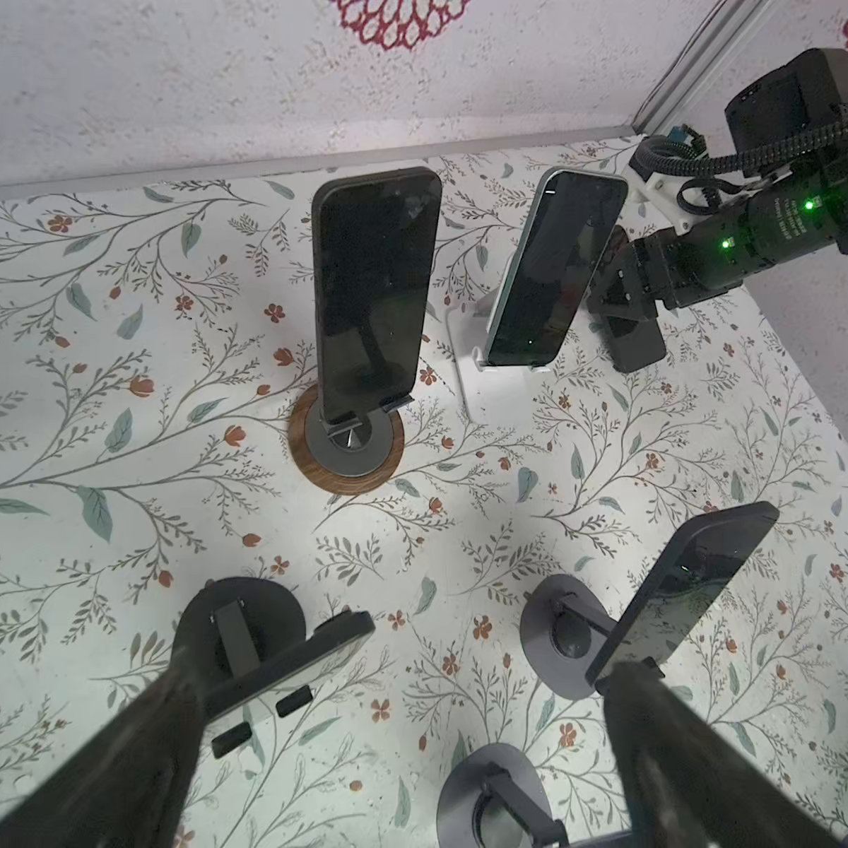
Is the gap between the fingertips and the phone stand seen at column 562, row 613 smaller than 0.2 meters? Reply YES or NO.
NO

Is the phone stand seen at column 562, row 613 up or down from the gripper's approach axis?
down

